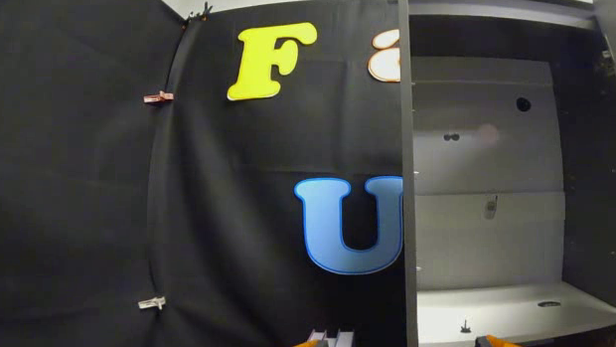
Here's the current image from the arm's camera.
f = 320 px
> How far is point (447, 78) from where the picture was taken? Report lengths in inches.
Roughly 25.1 inches.
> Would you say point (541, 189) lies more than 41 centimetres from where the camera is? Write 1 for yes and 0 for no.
1
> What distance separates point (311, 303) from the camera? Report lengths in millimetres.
Roughly 818 millimetres.
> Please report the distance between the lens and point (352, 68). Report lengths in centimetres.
Roughly 89.6 centimetres.
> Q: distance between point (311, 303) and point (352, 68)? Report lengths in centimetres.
Roughly 77.6 centimetres.
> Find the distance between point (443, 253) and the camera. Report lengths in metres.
Roughly 0.590 metres.
